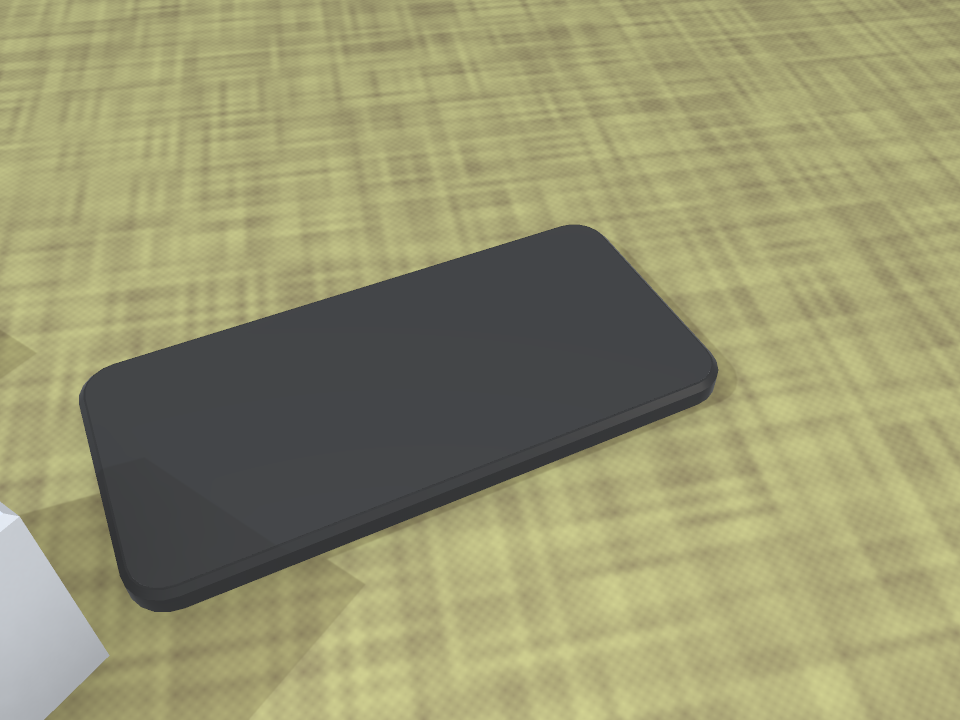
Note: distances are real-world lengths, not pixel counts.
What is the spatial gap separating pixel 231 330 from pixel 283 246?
0.150 feet

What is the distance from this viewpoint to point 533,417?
21.8cm

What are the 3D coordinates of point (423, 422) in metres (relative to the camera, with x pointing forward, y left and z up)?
(0.217, 0.014, -0.015)

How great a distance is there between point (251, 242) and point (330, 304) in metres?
0.047

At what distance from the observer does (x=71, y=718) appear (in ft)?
0.576

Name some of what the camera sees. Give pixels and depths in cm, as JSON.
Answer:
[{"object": "phone", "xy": [376, 409], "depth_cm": 21.9}]

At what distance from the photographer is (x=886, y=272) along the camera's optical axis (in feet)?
0.878

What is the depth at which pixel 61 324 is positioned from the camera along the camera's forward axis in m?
0.251

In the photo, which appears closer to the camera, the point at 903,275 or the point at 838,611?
the point at 838,611

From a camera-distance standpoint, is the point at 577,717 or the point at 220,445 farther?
the point at 220,445

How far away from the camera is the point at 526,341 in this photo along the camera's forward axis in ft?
0.772

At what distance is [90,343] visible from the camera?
9.67 inches

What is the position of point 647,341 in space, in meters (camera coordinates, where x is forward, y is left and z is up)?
(0.236, -0.044, 0.005)

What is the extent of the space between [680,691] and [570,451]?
0.198ft

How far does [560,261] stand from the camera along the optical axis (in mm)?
257

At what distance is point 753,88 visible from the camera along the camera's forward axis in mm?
339

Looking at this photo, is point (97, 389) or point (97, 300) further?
point (97, 300)

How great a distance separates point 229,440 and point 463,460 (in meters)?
0.055
